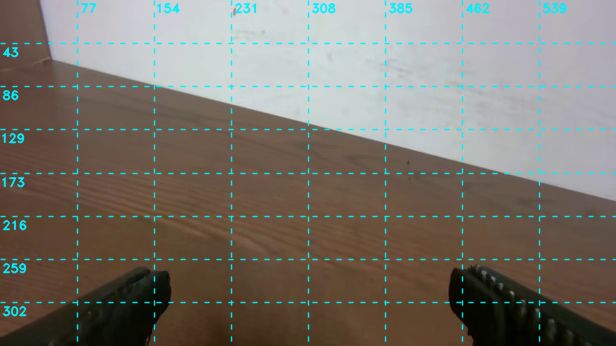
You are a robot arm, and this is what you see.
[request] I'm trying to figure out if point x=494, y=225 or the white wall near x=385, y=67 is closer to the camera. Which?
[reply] Pretty sure it's point x=494, y=225.
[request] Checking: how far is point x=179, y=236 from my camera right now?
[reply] Maybe 30.9cm.
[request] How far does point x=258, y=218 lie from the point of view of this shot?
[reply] 35.5cm, roughly.
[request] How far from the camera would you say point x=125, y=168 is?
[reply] Point x=125, y=168 sits about 38.0cm away.
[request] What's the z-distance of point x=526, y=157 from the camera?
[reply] Approximately 60.9cm.
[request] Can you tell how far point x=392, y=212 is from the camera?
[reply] About 41.9cm.
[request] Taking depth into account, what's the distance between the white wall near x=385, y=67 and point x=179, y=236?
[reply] ~43.5cm
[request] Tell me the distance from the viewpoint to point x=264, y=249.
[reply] 31.9cm, roughly.
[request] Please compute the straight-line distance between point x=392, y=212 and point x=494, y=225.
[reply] Close to 15.8cm.
